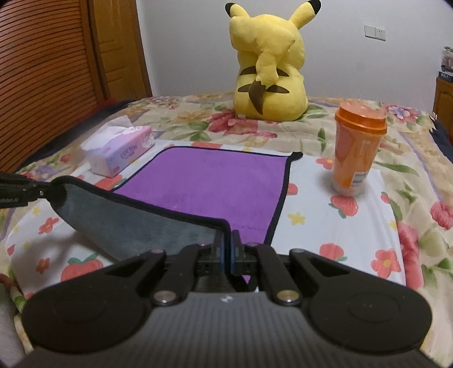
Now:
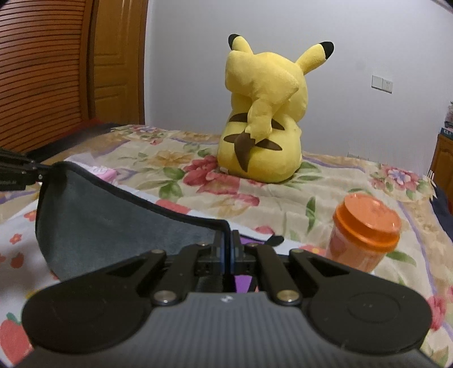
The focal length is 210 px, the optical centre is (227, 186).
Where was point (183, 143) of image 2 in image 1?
[198, 103]
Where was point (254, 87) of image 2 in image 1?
[257, 43]
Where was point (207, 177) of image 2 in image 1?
[229, 123]
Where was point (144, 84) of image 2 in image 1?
[146, 63]
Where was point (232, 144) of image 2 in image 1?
[246, 93]
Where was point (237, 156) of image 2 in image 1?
[252, 101]
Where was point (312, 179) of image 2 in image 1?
[319, 116]
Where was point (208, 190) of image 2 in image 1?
[232, 132]
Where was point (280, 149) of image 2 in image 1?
[288, 92]
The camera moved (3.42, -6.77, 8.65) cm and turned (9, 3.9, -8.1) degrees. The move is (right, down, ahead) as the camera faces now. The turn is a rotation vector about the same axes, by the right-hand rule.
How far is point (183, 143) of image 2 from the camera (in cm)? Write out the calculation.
Same point in image 1: (198, 103)
Lens distortion: too large to triangulate
Depth ≈ 83.0 cm
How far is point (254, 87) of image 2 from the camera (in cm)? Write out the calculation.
Same point in image 1: (257, 43)
Lens distortion: too large to triangulate
Depth ≈ 45.6 cm
